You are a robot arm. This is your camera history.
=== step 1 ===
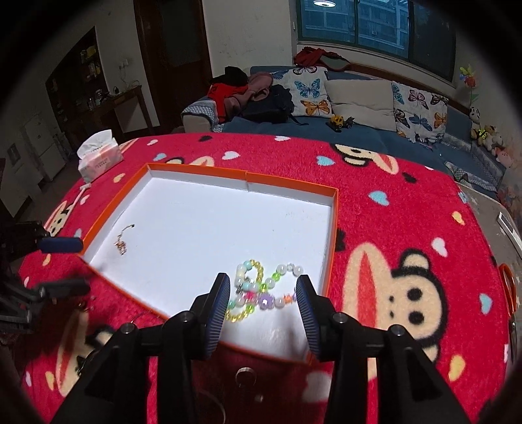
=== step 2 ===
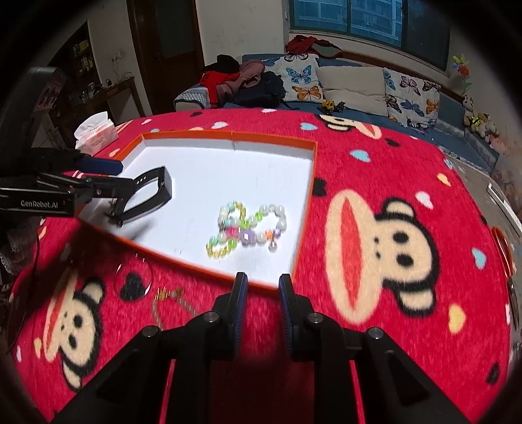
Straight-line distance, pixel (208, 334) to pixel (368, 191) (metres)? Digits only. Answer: 0.227
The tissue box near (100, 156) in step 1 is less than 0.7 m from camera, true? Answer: yes
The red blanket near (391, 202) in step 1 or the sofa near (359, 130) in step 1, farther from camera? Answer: sofa
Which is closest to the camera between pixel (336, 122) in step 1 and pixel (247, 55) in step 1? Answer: pixel (336, 122) in step 1
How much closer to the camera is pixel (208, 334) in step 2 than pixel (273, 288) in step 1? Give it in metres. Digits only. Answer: 0.116
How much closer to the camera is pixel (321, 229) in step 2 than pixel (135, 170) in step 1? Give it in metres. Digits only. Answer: 0.160
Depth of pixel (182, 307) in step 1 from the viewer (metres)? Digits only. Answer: 0.174
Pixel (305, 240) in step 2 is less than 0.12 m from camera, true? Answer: no
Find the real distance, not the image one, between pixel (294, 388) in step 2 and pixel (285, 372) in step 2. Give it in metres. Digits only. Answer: 0.015
